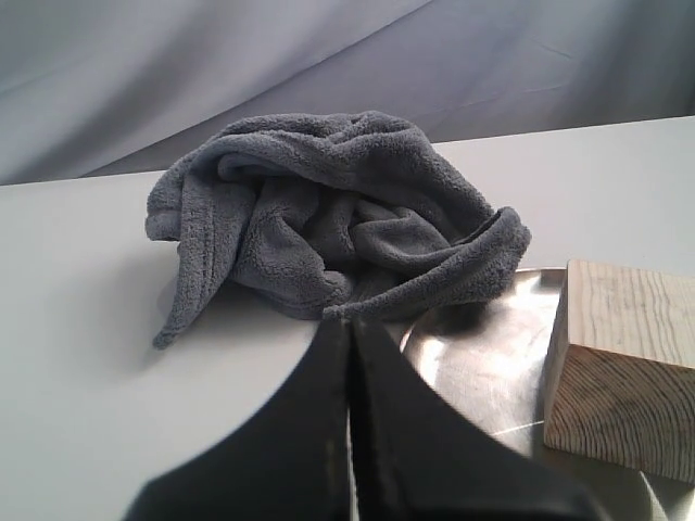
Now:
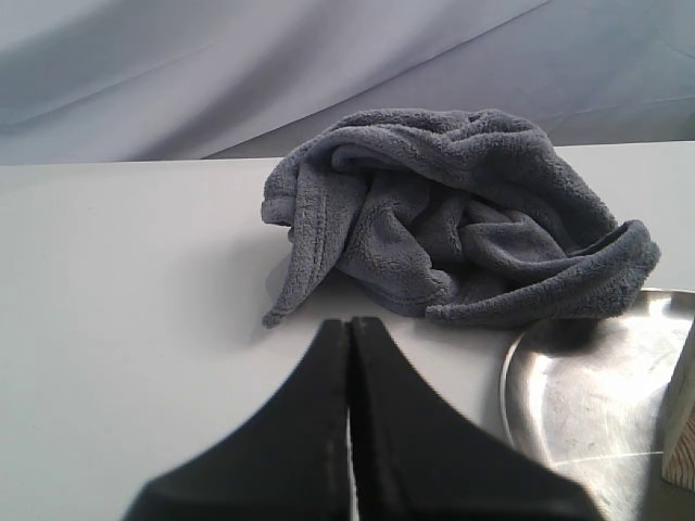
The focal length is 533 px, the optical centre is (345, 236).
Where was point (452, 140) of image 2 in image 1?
[334, 143]
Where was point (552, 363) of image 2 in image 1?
[442, 348]
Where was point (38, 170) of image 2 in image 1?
out of view
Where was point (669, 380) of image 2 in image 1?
[546, 352]
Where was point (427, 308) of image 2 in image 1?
[323, 310]
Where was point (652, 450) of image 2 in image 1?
[534, 420]
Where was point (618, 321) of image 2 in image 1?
[498, 303]
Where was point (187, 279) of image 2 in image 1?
[69, 307]
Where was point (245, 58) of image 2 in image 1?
[127, 67]
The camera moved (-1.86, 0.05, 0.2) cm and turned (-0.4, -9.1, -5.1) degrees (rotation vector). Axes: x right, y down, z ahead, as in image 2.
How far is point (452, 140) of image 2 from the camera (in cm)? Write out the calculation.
Match in image 1: (334, 143)
Lens distortion: small
With the camera's turn undone = (334, 143) rotated by (0.4, 9.1, 5.1) degrees = (428, 141)
Disparity in x = 428 - 452 = -24 px
Pixels from centre = 428 - 345 = 83 px
Depth = (focal length · move right - pixels from centre · move ahead) / disparity = (533 · (-1.86) - 83 · 0.2) / (-24) = (-991.38 - 16.6) / (-24) = -1007.98 / (-24) = 42.0 cm
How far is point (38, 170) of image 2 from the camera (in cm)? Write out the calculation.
Match in image 1: out of view, so can't triangulate
Estimated depth ≈ 70.5 cm
